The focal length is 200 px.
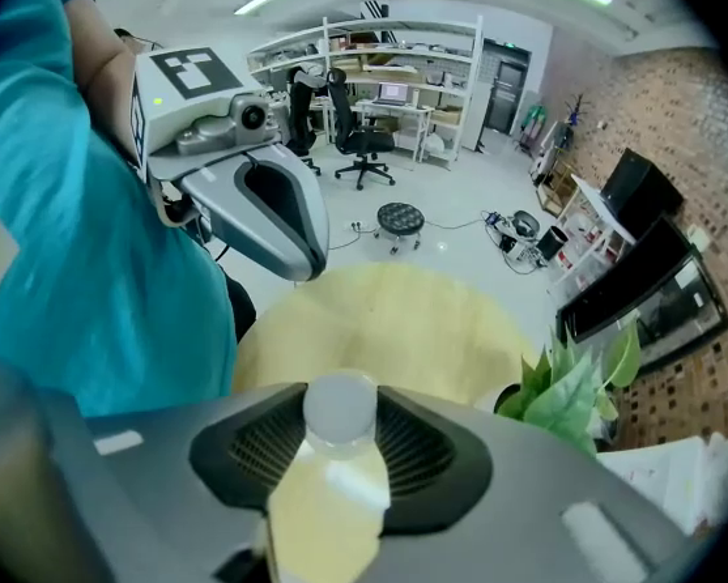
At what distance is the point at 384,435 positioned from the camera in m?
0.089

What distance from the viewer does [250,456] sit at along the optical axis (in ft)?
0.167

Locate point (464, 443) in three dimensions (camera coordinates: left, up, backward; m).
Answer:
(-0.033, -0.048, -0.051)

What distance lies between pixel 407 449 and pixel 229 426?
71 millimetres

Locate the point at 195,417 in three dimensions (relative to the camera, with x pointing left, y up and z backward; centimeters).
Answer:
(5.5, -4.3, -4.6)

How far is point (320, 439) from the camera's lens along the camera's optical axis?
8.3 centimetres

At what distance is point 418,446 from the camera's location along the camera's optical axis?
2.66 inches

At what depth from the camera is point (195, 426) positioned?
4.2cm

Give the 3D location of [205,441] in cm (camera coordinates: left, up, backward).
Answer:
(4.3, -4.3, -3.8)

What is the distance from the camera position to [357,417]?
0.288 feet

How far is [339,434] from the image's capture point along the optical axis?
84 millimetres

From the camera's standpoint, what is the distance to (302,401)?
8.9 cm

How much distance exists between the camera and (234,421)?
0.050 m
